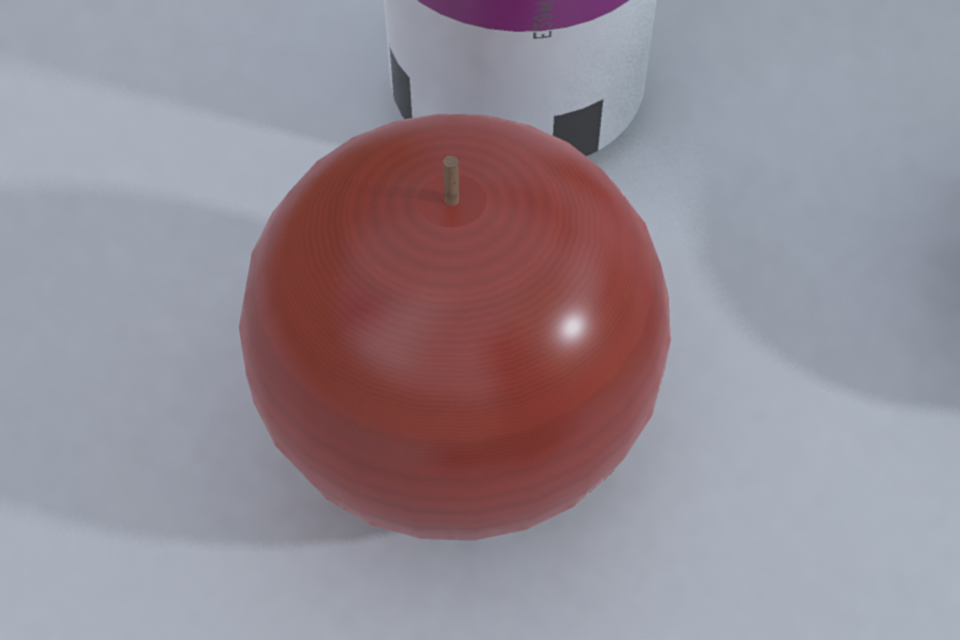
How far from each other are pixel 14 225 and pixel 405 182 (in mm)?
137

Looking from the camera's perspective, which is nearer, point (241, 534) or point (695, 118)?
point (241, 534)

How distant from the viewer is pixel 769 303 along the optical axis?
1.046 ft

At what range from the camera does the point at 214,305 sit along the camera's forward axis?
0.319 metres

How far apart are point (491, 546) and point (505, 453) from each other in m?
0.055

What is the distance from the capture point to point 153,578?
11.01 inches

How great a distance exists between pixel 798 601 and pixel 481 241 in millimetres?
106

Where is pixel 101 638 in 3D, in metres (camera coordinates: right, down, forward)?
(-0.076, 0.064, 0.272)

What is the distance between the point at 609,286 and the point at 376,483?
5.4cm

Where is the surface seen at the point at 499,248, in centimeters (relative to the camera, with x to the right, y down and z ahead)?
(0.3, -1.2, 23.2)

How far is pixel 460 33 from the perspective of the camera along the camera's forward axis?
30.1 cm

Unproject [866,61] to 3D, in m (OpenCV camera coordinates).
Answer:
(0.104, -0.069, 0.364)

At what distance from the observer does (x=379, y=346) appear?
229 mm

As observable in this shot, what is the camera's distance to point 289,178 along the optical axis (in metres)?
0.341

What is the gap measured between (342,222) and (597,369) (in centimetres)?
5.2

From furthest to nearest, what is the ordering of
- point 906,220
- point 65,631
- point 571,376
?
point 906,220 → point 65,631 → point 571,376

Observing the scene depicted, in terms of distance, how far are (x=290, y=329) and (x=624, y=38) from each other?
11.9 cm

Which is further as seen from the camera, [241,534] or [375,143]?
[241,534]

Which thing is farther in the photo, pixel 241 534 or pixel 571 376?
pixel 241 534

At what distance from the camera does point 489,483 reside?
238 millimetres

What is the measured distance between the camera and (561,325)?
0.232 meters

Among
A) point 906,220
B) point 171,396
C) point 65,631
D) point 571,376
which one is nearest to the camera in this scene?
point 571,376

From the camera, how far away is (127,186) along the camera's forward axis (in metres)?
0.340
